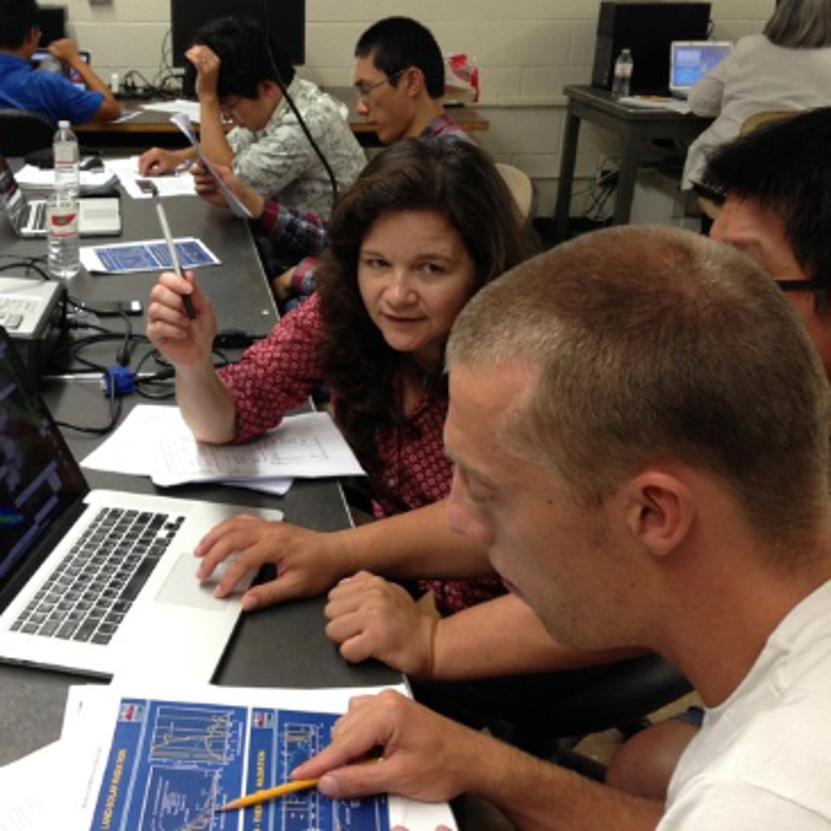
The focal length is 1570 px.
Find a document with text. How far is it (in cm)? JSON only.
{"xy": [224, 463], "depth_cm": 177.8}
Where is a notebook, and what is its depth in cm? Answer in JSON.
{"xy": [35, 529], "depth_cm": 155.7}
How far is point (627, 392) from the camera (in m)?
1.129
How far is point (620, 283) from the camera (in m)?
1.165
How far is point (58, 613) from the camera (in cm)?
146.6
